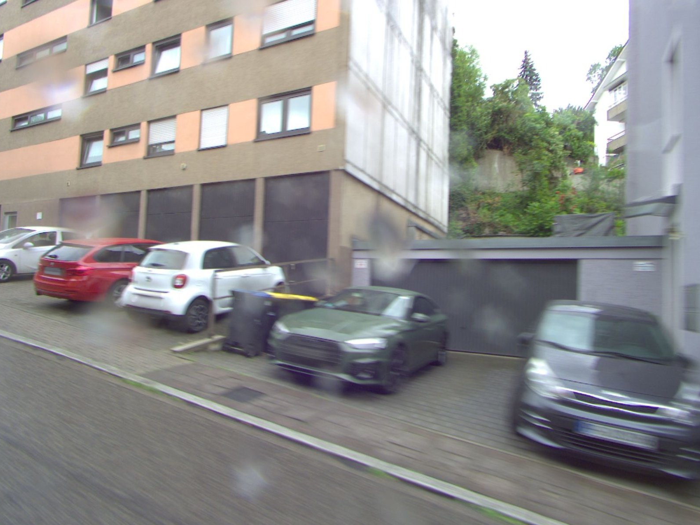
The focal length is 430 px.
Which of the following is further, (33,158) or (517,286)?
(33,158)

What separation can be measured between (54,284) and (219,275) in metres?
3.43

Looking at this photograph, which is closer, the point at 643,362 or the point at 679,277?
the point at 643,362

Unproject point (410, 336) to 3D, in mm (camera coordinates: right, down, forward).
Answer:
(865, 1025, 6212)

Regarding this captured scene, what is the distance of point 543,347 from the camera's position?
492 centimetres

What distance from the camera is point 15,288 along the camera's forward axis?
35.9 feet

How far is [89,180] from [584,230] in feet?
56.3

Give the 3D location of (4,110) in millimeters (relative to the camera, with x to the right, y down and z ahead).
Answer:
(-15346, -6479, 19229)

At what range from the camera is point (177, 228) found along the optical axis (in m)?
14.0

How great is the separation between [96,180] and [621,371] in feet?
56.2

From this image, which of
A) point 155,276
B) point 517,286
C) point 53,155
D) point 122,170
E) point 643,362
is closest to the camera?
point 643,362

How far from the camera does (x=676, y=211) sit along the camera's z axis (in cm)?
799

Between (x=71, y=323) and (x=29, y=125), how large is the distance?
49.4 ft

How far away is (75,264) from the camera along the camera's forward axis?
27.7 ft

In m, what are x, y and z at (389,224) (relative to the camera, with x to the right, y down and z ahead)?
(1.31, -1.19, 14.25)

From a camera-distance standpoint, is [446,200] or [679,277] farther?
[446,200]

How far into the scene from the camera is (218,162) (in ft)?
43.6

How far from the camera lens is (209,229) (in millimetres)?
13310

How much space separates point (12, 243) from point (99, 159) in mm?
7891

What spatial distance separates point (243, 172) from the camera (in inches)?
501

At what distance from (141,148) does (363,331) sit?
12.7 meters

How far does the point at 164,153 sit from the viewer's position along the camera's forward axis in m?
14.5

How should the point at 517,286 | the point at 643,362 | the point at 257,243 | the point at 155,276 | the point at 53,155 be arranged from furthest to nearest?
the point at 53,155
the point at 257,243
the point at 517,286
the point at 155,276
the point at 643,362
